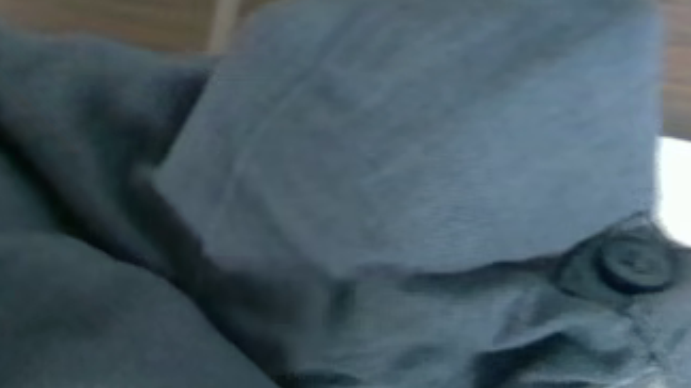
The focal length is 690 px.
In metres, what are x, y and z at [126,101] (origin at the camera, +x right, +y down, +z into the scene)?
(-0.035, -0.015, 0.108)

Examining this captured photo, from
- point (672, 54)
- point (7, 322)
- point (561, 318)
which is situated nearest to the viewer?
point (7, 322)

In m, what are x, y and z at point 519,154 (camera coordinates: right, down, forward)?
(0.023, -0.005, 0.104)

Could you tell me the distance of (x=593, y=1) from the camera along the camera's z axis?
0.11m

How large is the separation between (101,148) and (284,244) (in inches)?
1.31

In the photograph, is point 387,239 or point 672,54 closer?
point 387,239

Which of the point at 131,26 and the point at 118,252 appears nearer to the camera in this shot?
the point at 118,252

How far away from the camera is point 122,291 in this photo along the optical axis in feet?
0.30

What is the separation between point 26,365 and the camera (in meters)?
0.08

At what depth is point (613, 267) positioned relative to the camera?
0.354ft

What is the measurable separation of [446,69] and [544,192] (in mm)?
24

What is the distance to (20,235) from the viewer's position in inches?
3.71

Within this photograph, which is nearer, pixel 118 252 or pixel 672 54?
pixel 118 252

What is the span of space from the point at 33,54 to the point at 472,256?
7.6 cm

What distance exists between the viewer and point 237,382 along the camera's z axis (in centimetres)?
8.8

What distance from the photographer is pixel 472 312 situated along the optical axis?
0.345 ft

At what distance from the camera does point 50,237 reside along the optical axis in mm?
96

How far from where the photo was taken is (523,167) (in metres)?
0.10

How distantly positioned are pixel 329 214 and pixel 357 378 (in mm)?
25

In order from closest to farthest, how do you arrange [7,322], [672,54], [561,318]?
[7,322] < [561,318] < [672,54]

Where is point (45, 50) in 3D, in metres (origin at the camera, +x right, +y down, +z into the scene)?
(-0.050, -0.024, 0.110)

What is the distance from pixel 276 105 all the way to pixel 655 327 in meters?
0.06
